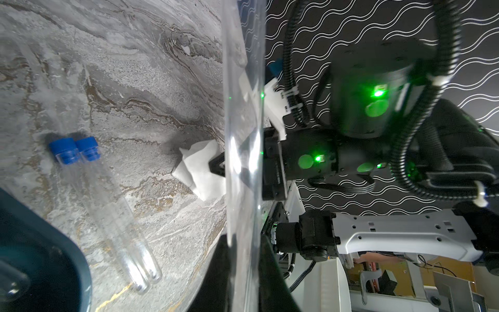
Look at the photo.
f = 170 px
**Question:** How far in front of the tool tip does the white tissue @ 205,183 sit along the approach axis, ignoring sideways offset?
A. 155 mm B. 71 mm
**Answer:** A. 155 mm

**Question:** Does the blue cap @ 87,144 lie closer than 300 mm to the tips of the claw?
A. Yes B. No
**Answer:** A. Yes

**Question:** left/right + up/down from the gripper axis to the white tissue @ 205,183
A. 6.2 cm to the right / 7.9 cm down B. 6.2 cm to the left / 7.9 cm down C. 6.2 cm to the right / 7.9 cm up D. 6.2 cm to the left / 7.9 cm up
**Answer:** B. 6.2 cm to the left / 7.9 cm down

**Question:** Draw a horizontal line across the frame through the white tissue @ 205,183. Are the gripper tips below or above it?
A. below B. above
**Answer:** A. below

